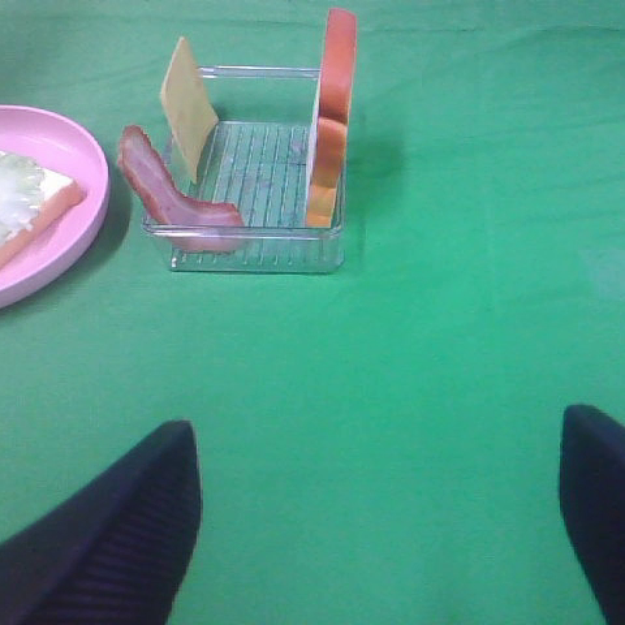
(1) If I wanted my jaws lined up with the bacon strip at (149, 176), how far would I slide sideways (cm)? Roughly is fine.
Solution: Left 14 centimetres.
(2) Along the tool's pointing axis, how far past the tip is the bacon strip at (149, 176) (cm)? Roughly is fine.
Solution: About 33 centimetres.
